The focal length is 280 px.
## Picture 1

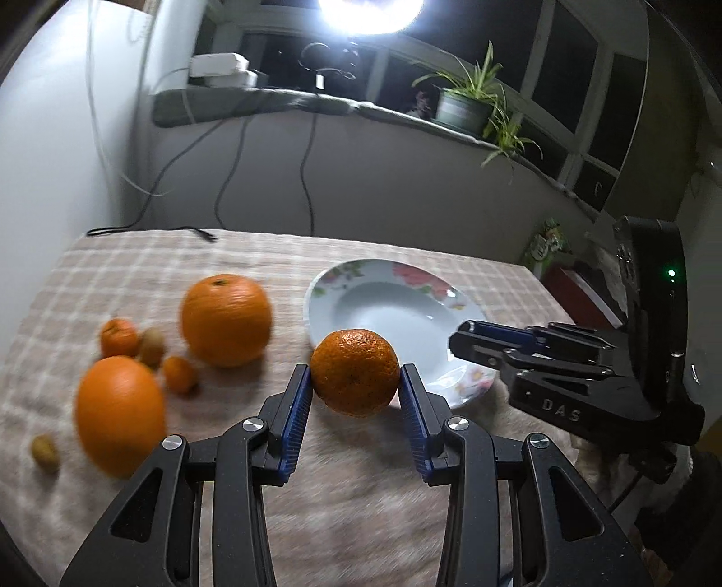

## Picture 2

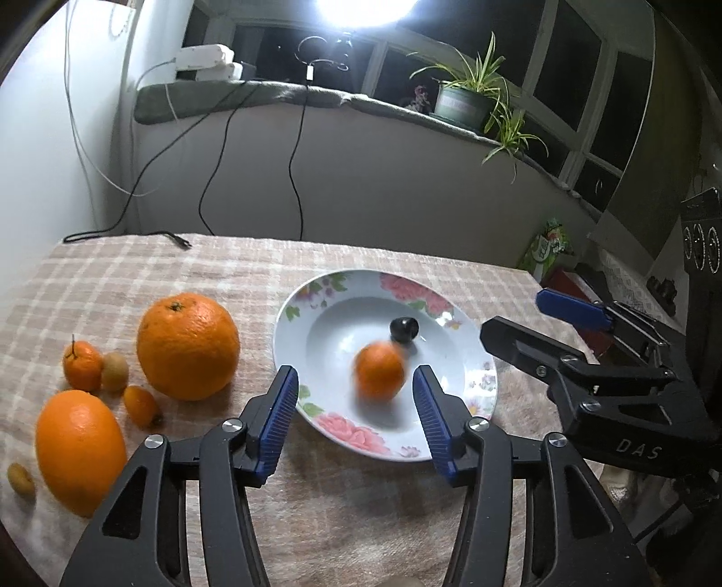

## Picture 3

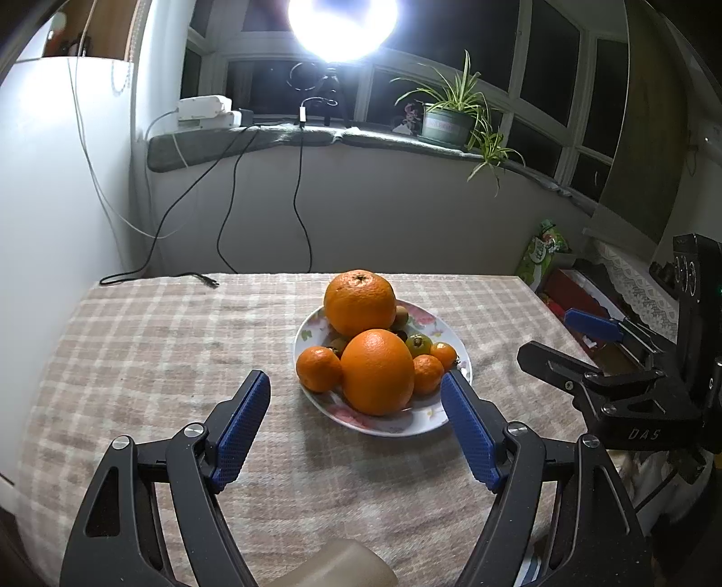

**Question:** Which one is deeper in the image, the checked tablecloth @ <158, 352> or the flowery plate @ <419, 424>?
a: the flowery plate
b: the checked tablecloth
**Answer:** b

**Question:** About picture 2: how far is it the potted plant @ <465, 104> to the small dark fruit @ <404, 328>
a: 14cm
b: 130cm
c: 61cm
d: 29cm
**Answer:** c

